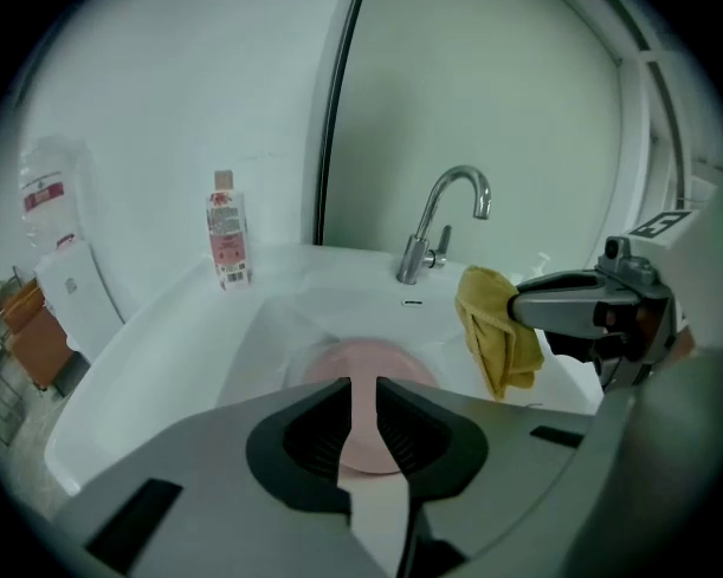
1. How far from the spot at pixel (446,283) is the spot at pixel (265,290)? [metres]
Approximately 0.418 metres.
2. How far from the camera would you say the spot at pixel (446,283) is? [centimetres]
Around 43.3 centimetres.
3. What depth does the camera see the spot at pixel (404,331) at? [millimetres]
Depth: 400 millimetres.
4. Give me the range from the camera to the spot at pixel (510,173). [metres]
Roughly 0.443 metres.
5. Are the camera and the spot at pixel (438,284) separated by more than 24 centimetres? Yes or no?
Yes.
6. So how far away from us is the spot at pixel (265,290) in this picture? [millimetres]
The depth is 322 millimetres.
